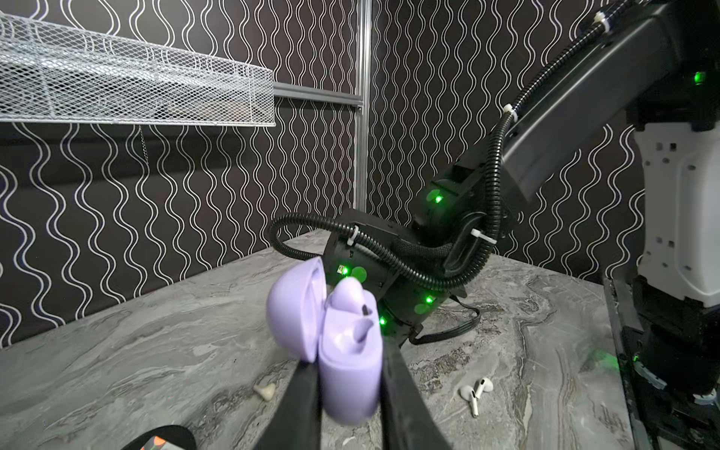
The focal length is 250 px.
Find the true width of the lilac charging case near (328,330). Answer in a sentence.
Edge to edge, the lilac charging case near (328,330) spans 2.9 cm.
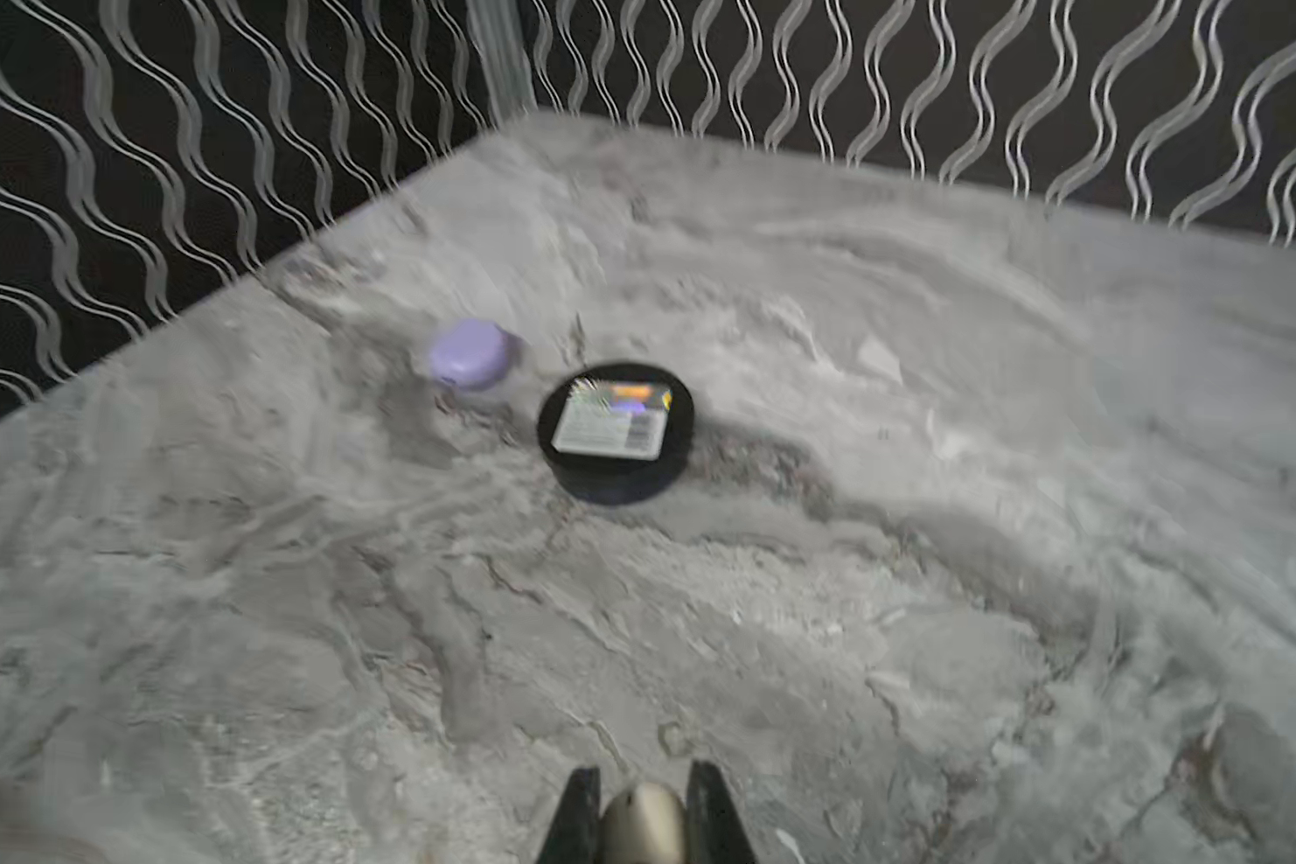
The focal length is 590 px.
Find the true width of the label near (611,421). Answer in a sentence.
Edge to edge, the label near (611,421) spans 5.5 cm.
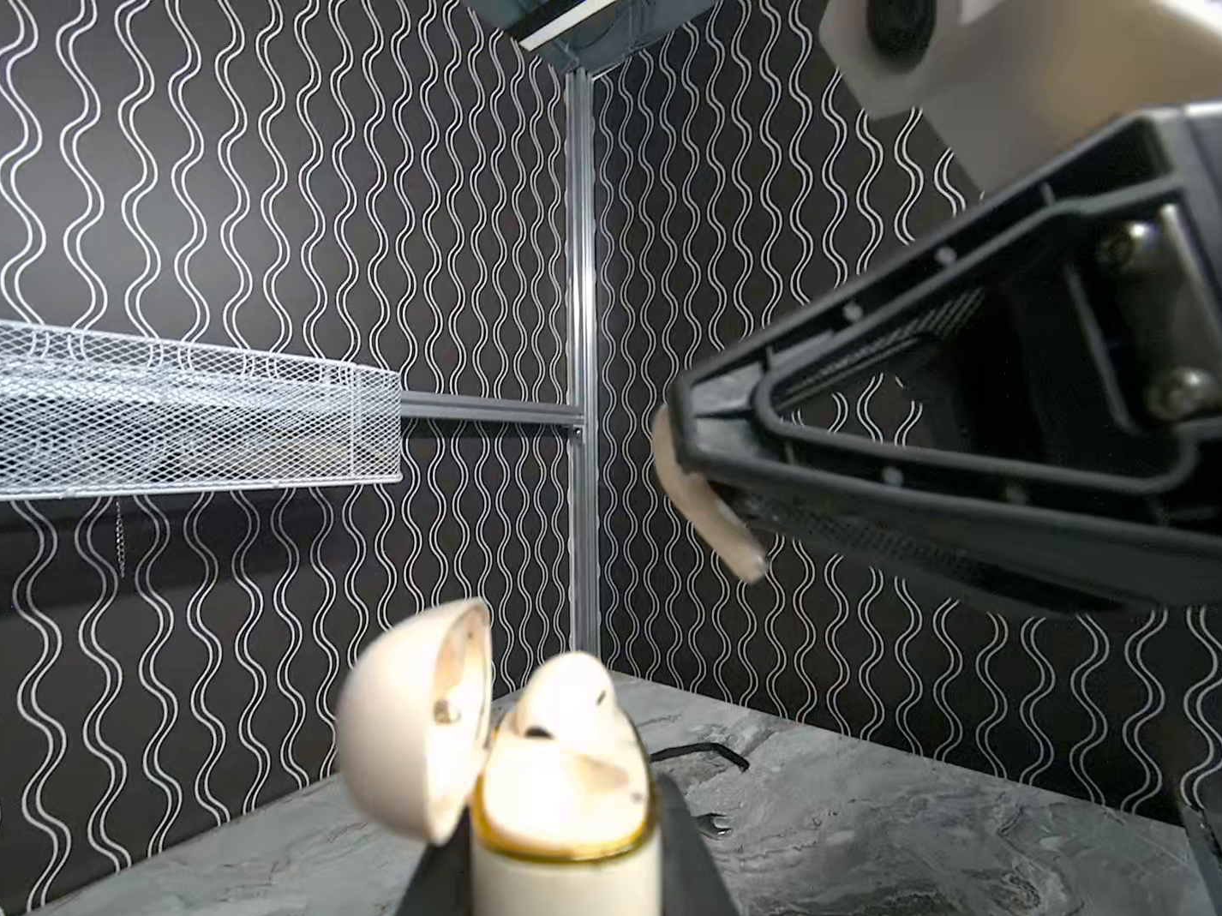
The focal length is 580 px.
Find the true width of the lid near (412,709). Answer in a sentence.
Edge to edge, the lid near (412,709) spans 2.1 cm.
